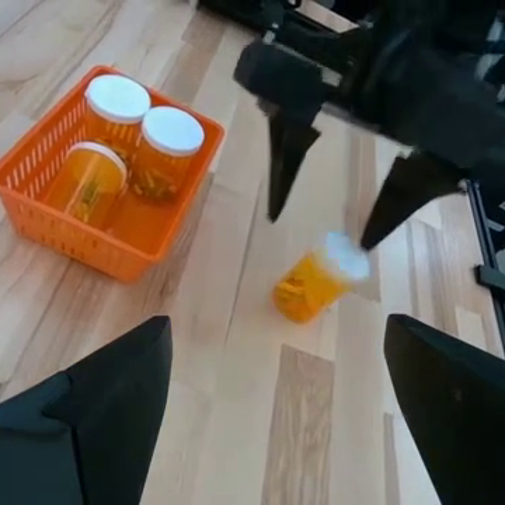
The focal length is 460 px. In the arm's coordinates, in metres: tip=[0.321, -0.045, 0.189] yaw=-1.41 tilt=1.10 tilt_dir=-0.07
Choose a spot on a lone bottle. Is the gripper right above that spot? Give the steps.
Lone bottle: pixel (319, 281)
Where the gripper would land: (117, 504)
Gap right in the picture ≈ 0.106 m
Gap up in the picture ≈ 0.139 m
Picture right, in the arm's axes = (cos(yaw), sin(yaw)) = (cos(-1.41), sin(-1.41)) = (0.160, -0.987)
Picture up, in the arm's axes = (-sin(yaw), cos(yaw)) = (0.987, 0.160)
Move = gap right × picture right + gap up × picture up = 0.106 × (0.160, -0.987) + 0.139 × (0.987, 0.160) = (0.154, -0.082) m
New position = tip + move = (0.321, -0.045) + (0.154, -0.082) = (0.475, -0.127) m
Distance to move = √(0.154² + (-0.082)²) = 0.174 m
Lined up (within 0.02 m)? 0.174 ≥ 0.02, so no
